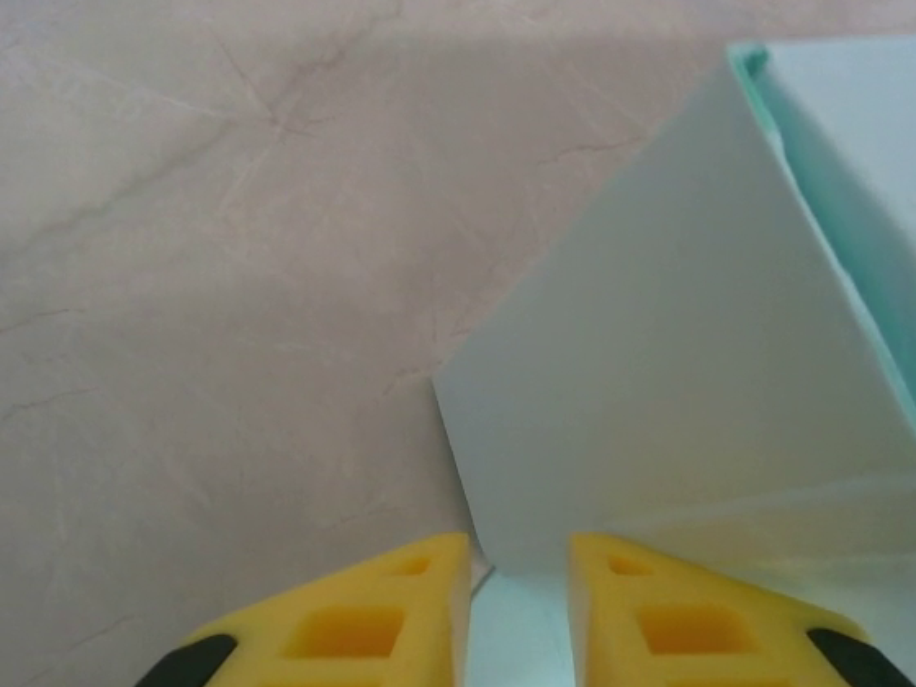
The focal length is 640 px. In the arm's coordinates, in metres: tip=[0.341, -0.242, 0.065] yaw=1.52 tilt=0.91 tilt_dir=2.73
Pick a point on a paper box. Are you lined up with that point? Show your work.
Paper box: at (772, 362)
Going straight down, the gripper lands at: (428, 570)
Error right in the picture ≈ 0.010 m
Error up in the picture ≈ 0.020 m
Picture right, in the arm's axes = (cos(yaw), sin(yaw)) = (cos(1.52), sin(1.52)) = (0.051, 0.999)
Picture up, in the arm's axes = (-sin(yaw), cos(yaw)) = (-0.999, 0.051)
Move = error right * picture right + error up * picture up = 0.010 * (0.051, 0.999) + 0.020 * (-0.999, 0.051) = (-0.019, 0.011) m
Goal = tip + move = (0.341, -0.242) + (-0.019, 0.011) = (0.322, -0.231) m
Distance to move = sqrt((-0.019)^2 + 0.011^2) = 0.022 m
Lined up (within 0.02 m)? 0.022 >= 0.02, so no
